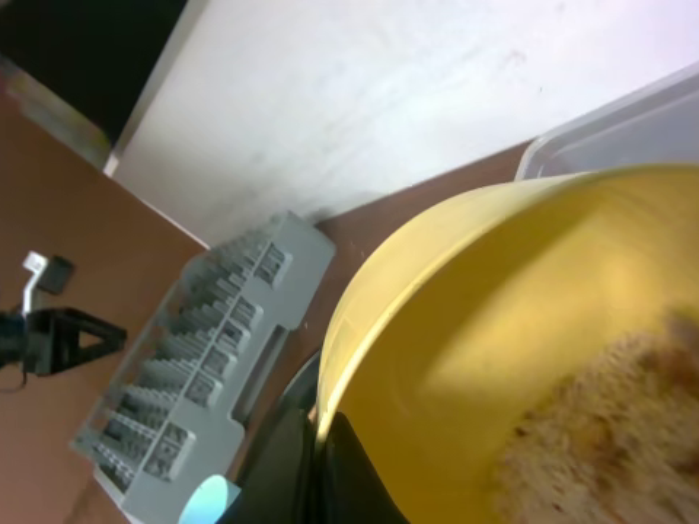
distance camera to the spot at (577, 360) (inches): 5.9
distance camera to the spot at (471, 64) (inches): 19.6
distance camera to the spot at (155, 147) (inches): 36.3
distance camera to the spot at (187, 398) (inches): 23.3
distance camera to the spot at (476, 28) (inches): 18.3
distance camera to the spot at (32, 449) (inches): 37.5
